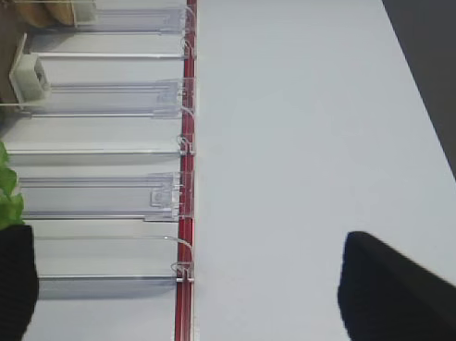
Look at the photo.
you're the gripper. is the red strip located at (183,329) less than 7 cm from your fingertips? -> nope
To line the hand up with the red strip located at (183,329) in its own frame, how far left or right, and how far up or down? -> left 0.6 cm / down 13.0 cm
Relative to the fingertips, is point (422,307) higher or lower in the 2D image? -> lower
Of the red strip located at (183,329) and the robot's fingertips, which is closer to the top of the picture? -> the robot's fingertips
